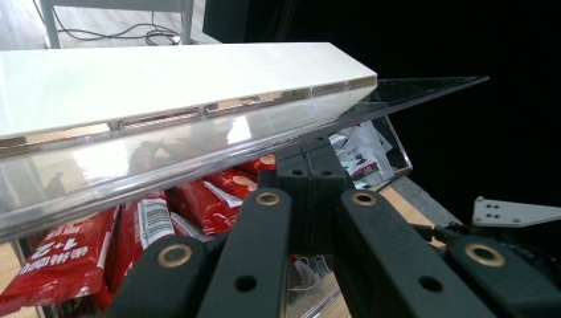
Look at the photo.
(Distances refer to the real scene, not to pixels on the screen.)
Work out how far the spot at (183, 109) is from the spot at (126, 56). About 2.1 inches
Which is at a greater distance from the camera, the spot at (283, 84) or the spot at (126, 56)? The spot at (283, 84)
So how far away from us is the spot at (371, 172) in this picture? About 9.2 inches
